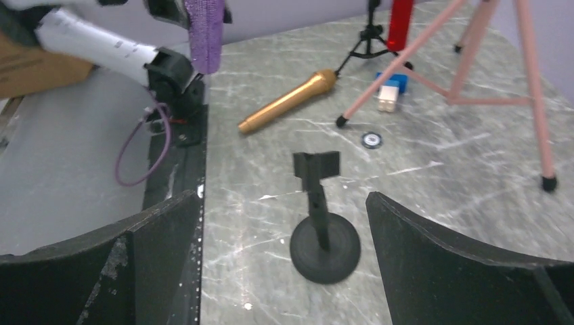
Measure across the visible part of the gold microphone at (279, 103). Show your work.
Real span ≈ 23.3 cm
Opposite edges: (238, 126), (334, 74)
Span in the image = √((334 − 238)² + (126 − 74)²) = 109 px
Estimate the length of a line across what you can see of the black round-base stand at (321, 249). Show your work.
Real span ≈ 10.6 cm
Opposite edges: (291, 256), (359, 242)
Span in the image = √((359 − 291)² + (256 − 242)²) = 69 px
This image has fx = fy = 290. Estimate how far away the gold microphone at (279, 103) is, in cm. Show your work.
Distance = focal length × real span ÷ span in the image = 290 × 23.3 ÷ 109 = 62.0 cm
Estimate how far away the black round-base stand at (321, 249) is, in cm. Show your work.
Distance = focal length × real span ÷ span in the image = 290 × 10.6 ÷ 69 = 44.6 cm
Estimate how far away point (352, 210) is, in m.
0.487
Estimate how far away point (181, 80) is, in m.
0.561
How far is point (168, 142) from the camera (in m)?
0.624
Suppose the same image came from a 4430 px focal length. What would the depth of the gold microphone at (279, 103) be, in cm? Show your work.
Distance = focal length × real span ÷ span in the image = 4430 × 23.3 ÷ 109 = 947.0 cm
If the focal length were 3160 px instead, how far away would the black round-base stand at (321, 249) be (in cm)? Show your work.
Distance = focal length × real span ÷ span in the image = 3160 × 10.6 ÷ 69 = 485.4 cm
